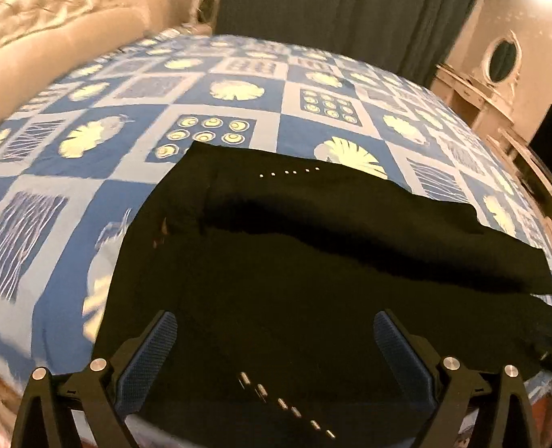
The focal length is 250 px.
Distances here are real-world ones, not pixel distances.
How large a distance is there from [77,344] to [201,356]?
0.122 m

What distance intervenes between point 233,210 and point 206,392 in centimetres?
16.4

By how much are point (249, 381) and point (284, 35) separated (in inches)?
119.24

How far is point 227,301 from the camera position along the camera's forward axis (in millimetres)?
191

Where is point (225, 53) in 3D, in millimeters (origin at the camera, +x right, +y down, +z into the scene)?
(-200, -701, 821)

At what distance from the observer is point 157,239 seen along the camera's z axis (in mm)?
218

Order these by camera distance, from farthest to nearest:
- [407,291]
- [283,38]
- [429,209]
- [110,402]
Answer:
[283,38]
[429,209]
[407,291]
[110,402]

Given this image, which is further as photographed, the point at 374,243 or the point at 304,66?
the point at 304,66

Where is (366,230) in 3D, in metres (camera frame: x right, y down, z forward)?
(0.095, 0.006, 0.249)

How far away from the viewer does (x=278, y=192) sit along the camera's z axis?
25.0 centimetres

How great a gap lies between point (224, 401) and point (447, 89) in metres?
3.201

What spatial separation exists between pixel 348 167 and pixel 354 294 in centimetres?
20.3

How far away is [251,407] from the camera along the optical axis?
141 mm

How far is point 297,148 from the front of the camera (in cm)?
38.6

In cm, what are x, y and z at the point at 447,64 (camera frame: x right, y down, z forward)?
(211.1, -204.7, 204.1)

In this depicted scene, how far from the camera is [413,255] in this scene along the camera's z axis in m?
0.249

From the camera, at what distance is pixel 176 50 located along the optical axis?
830mm

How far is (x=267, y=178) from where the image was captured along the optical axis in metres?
0.294

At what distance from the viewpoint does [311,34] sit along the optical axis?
216.2 cm

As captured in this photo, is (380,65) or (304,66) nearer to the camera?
(304,66)

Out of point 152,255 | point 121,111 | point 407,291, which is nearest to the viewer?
point 152,255

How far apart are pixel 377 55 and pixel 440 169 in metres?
2.729

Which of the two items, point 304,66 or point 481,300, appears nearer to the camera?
point 481,300
